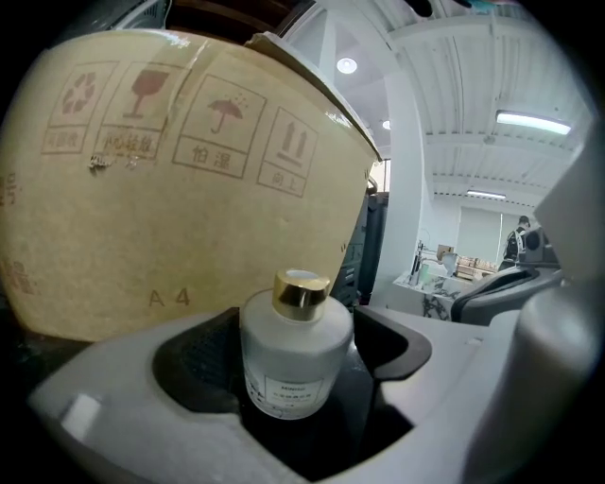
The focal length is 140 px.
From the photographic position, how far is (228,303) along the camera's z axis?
0.123 meters

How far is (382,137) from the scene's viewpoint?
370.2 cm

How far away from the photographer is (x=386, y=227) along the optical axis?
3.293 ft

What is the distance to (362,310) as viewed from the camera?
95 millimetres

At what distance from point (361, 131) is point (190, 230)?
23.3cm

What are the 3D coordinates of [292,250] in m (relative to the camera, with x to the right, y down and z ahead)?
(-0.010, 0.011, 0.155)

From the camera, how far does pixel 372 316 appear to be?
0.084 metres

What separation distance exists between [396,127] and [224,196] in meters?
1.471

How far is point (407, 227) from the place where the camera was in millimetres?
877

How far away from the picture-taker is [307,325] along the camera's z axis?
0.259 feet

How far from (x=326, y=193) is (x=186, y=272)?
0.521ft

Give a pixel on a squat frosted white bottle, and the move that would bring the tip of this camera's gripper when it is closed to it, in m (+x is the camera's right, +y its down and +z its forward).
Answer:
(290,356), offset (-0.014, 0.009, -0.046)

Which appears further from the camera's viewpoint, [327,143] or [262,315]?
[327,143]

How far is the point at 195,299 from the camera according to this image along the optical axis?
101mm

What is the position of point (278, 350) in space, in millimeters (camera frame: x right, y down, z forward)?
(-12, 59, 65)

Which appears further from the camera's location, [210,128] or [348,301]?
[348,301]

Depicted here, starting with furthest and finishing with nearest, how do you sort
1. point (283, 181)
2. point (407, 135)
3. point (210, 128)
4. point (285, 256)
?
1. point (407, 135)
2. point (285, 256)
3. point (283, 181)
4. point (210, 128)

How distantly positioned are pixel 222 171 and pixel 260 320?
10.3 cm

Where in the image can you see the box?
(142,190)
